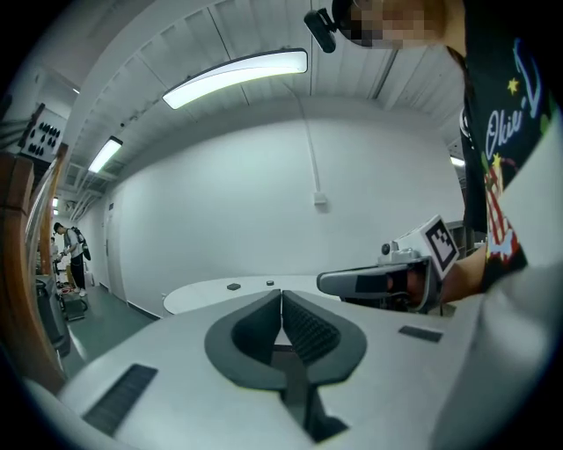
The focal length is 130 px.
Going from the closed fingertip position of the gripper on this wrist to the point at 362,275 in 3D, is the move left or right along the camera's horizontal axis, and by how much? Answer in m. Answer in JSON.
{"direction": "right", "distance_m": 0.088}

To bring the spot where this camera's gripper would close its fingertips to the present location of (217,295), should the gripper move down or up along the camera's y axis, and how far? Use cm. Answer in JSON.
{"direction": "down", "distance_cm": 35.7}

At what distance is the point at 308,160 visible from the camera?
42.10 inches

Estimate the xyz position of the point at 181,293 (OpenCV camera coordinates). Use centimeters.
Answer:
(-60.1, 42.5, 63.7)

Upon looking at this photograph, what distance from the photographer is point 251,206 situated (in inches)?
43.42

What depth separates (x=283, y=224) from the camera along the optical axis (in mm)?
1053

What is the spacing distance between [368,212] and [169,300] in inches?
58.23

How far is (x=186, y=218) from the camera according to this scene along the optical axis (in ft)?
3.94

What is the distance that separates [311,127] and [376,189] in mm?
836

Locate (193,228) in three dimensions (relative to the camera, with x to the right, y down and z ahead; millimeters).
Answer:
(-873, 49, 1178)

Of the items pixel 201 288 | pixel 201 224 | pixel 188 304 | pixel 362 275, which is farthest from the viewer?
pixel 201 224

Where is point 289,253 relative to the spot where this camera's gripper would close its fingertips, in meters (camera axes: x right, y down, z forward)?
(0.062, 0.180, 0.919)

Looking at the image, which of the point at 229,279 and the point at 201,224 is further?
the point at 201,224

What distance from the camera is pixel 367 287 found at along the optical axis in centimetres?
13.1

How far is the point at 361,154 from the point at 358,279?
1285mm

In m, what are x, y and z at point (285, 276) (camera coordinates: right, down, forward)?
(0.035, 0.406, 0.983)

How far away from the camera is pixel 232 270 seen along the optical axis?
108.3cm

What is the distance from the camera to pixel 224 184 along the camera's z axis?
116.0cm

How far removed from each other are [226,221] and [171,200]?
812 millimetres

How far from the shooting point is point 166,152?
1.35 metres

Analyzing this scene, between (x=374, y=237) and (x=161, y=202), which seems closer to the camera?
(x=374, y=237)

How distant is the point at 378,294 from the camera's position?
126mm

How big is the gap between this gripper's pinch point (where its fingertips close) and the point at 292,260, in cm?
94.5

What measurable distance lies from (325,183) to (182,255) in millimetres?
1544

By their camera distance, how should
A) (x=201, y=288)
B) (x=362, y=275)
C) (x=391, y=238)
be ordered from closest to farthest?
(x=362, y=275) → (x=201, y=288) → (x=391, y=238)

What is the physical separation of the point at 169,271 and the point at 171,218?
602 mm

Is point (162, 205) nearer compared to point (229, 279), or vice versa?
point (229, 279)
